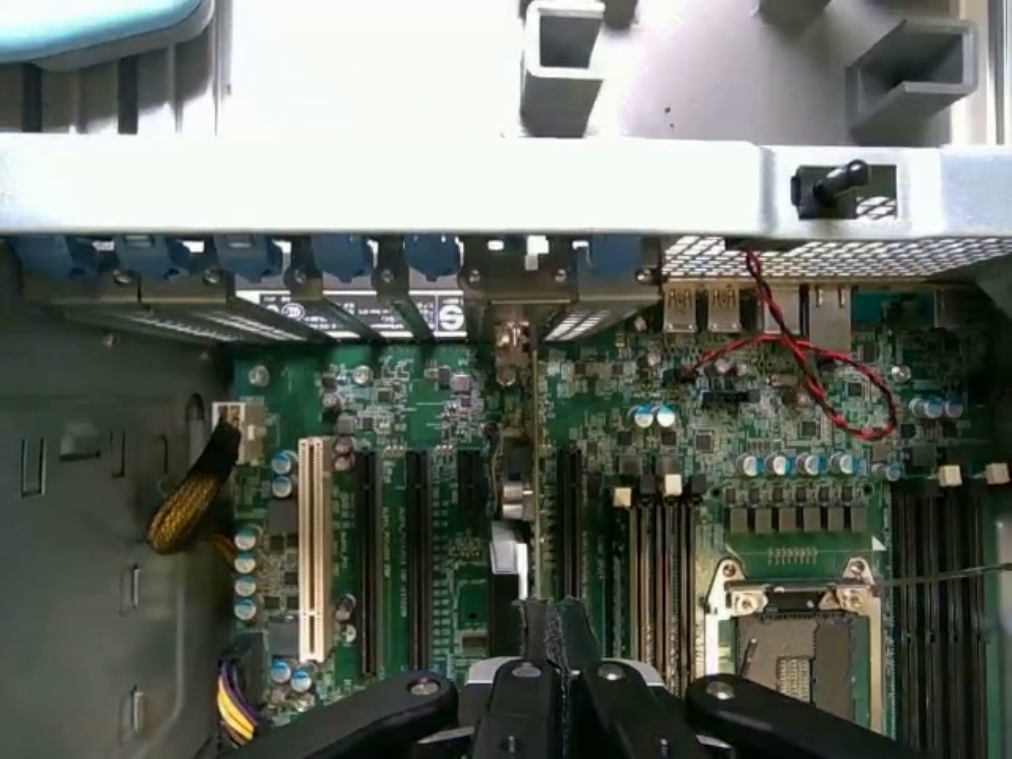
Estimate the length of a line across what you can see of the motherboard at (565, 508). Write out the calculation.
Physical size ≈ 29.0 cm
Edge pixels: (234, 504), (927, 513)
Size in pixels = √((927 - 234)² + (513 - 504)²) = 693 px
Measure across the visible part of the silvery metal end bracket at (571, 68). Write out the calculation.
Physical size ≈ 2.8 cm
Edge pixels: (524, 67), (597, 70)
Size in pixels = √((597 - 524)² + (70 - 67)²) = 73 px
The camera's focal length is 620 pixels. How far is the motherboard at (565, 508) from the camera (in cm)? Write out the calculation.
Depth = focal length × physical size / size in pixels = 620 × 29.0 / 693 = 25.9 cm
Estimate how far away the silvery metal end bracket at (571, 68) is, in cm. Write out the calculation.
Depth = focal length × physical size / size in pixels = 620 × 2.8 / 73 = 23.8 cm
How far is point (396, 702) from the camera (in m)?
0.09
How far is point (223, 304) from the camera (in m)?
0.15
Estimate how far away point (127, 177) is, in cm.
10.4
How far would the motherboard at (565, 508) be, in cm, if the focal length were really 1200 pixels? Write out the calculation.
Depth = focal length × physical size / size in pixels = 1200 × 29.0 / 693 = 50.2 cm
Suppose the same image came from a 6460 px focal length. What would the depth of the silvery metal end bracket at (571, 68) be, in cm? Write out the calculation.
Depth = focal length × physical size / size in pixels = 6460 × 2.8 / 73 = 247.8 cm
